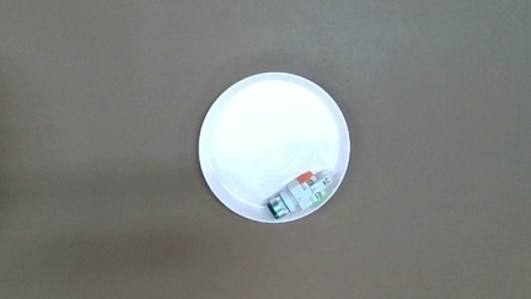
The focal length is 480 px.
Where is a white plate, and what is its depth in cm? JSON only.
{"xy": [275, 126], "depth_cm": 59.0}
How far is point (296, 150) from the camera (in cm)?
59.4
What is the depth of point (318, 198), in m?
0.569
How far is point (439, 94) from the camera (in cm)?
58.3
